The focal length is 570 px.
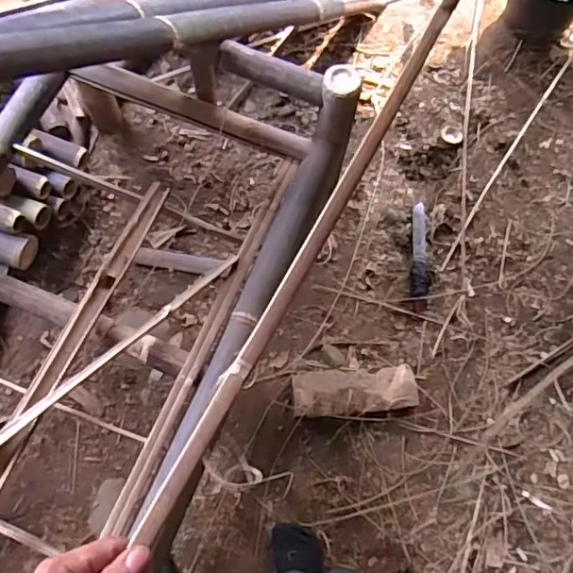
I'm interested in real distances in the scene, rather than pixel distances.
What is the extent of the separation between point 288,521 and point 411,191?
0.868 metres

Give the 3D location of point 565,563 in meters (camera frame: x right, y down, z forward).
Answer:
(0.606, 0.599, 1.238)

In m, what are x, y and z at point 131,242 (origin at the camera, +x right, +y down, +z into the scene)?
(-0.292, -0.084, 1.078)

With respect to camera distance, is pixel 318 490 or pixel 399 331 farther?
pixel 399 331

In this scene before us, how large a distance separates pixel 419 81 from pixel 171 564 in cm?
139.9

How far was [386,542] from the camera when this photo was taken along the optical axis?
1.248 m

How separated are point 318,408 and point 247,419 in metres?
0.166

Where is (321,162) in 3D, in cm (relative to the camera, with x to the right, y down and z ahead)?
(7.0, -24.5, 111.4)

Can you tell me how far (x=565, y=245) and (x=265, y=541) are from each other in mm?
1047

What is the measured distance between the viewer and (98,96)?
4.915ft

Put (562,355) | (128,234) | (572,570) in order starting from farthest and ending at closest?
1. (562,355)
2. (572,570)
3. (128,234)

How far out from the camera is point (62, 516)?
1.254m

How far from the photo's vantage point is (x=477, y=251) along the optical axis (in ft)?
4.826

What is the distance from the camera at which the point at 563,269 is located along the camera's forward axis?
1457 millimetres

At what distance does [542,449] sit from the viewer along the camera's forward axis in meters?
1.322

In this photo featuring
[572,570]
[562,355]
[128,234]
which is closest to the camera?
[128,234]

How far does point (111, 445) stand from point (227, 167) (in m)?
0.751

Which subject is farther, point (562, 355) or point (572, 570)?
point (562, 355)

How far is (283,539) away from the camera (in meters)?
1.227

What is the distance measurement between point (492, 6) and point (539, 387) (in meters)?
1.135

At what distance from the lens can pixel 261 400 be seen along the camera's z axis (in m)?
1.326

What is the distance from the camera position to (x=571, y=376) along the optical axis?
1.384 m

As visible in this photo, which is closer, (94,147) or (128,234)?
(128,234)
